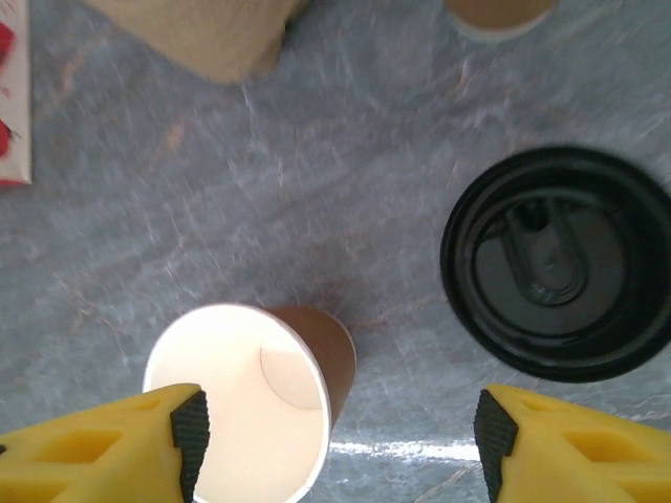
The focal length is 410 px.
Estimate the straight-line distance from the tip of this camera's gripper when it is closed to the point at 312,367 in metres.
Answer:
0.066

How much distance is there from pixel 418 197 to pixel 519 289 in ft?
0.267

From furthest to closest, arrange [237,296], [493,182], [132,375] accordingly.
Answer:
[132,375], [237,296], [493,182]

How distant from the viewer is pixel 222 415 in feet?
0.689

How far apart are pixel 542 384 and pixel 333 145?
0.179 meters

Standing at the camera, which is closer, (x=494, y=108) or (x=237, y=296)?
(x=494, y=108)

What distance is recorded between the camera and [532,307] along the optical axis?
177 mm

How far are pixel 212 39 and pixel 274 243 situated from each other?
0.398 ft

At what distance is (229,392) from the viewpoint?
22.2 cm

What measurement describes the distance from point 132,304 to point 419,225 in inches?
8.36

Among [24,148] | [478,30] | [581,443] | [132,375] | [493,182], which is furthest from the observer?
[24,148]

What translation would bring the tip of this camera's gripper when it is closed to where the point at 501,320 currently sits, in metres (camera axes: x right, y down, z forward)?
(0.069, -0.004, 0.081)

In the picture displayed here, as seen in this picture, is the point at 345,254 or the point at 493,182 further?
the point at 345,254

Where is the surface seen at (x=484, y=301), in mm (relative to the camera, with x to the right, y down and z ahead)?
(63, 23, 177)

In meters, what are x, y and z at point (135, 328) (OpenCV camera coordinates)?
(-0.148, 0.058, 0.295)

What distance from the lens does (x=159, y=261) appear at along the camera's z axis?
0.948 feet

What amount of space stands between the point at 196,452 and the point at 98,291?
0.868 ft

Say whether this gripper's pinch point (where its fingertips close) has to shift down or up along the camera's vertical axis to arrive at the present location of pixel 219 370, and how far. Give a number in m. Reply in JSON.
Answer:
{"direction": "down", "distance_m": 0.029}

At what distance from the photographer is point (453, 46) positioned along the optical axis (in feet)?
0.758

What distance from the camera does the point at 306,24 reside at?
0.257m

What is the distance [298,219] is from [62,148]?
207 mm

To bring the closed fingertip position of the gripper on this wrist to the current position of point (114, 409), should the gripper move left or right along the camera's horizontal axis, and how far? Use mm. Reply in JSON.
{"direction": "left", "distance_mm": 42}

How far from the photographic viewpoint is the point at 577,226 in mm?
175

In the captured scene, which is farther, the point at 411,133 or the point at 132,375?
the point at 132,375

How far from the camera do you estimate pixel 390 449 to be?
0.791ft

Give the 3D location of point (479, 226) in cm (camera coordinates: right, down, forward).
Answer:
(5.9, -0.9, 17.2)

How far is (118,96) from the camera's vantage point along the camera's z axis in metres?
0.300
